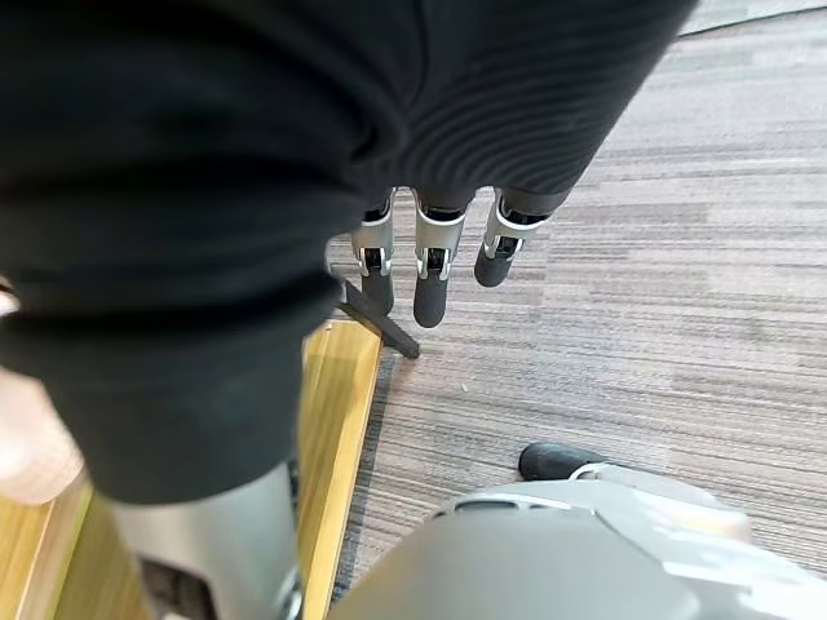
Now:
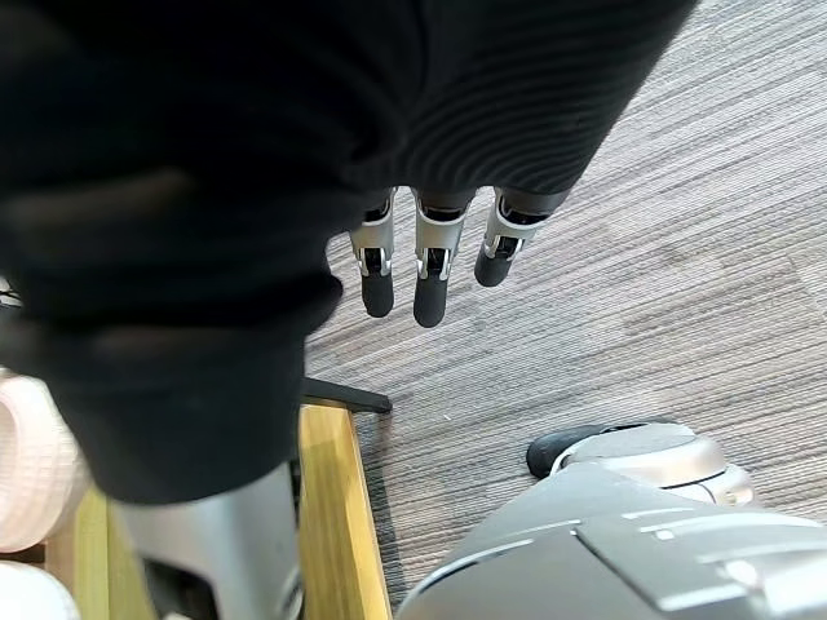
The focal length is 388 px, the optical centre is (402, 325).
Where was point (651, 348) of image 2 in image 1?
[689, 409]
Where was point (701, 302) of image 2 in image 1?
[759, 388]
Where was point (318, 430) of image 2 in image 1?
[346, 346]
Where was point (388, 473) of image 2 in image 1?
[390, 412]
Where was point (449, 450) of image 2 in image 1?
[452, 416]
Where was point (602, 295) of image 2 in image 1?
[668, 339]
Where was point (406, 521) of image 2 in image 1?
[388, 459]
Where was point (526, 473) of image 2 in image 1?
[514, 467]
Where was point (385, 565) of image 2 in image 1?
[355, 486]
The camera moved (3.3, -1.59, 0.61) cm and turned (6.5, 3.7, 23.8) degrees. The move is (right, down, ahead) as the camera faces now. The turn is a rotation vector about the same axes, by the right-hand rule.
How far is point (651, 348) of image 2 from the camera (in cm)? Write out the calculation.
Same point in image 1: (689, 409)
Lens distortion: small
Without the rotation = (689, 409) rotated by (-6.5, -3.7, -23.8) degrees = (674, 334)
Disparity in x = 674 - 651 = 23 px
Pixels from centre = 674 - 402 = 272 px
Depth = (focal length × move right - pixels from centre × move ahead) / disparity = (388 × 3.3 - 272 × 0.61) / 23 = (1280.4 - 165.92) / 23 = 1114.48 / 23 = 48.5 cm
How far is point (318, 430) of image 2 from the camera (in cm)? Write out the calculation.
Same point in image 1: (346, 346)
Lens distortion: small
Without the rotation = (346, 346) rotated by (-6.5, -3.7, -23.8) degrees = (343, 417)
Disparity in x = 343 - 318 = 25 px
Pixels from centre = 343 - 402 = -59 px
Depth = (focal length × move right - pixels from centre × move ahead) / disparity = (388 × 3.3 - (-59) × 0.61) / 25 = (1280.4 - (-35.99)) / 25 = 1316.39 / 25 = 52.7 cm
